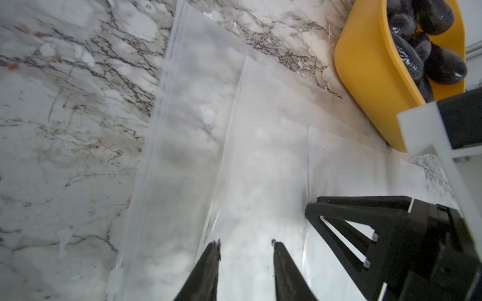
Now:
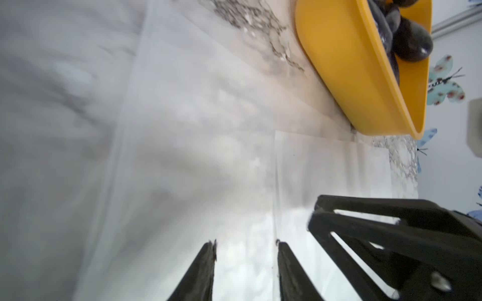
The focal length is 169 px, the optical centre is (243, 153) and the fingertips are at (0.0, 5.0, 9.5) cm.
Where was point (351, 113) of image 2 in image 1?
[384, 130]
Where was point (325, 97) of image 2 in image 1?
[361, 119]
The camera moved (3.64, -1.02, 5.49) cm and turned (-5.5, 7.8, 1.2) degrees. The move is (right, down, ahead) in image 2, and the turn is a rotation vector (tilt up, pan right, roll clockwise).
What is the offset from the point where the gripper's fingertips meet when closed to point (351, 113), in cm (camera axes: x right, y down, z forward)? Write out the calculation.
Match in image 1: (384, 130)
Lens distortion: small
Corrected for the turn = (384, 130) rotated by (5.5, -7.8, -1.2) degrees = (350, 114)
Disparity in x = 350 - 351 = -1 px, too small to triangulate
Depth ≈ 23.7 cm
Right of the camera ≈ 15.2 cm
Down from the camera ≈ -5.3 cm
Offset = (right, down, depth) - fingertips = (15.2, -5.3, 23.7) - (0.0, 5.0, 9.5) = (15.2, -10.3, 14.2) cm
Between the fingers? no
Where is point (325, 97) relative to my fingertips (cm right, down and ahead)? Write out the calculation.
Match in image 1: (361, 119)
Lens distortion: small
Corrected for the turn = (361, 119) rotated by (5.5, -7.8, -1.2) degrees = (331, 103)
Disparity in x = 331 - 325 = 6 px, too small to triangulate
Depth ≈ 23.0 cm
Right of the camera ≈ 11.3 cm
Down from the camera ≈ -7.1 cm
Offset = (right, down, depth) - fingertips = (11.3, -7.1, 23.0) - (0.0, 5.0, 9.5) = (11.3, -12.1, 13.5) cm
Between the fingers? no
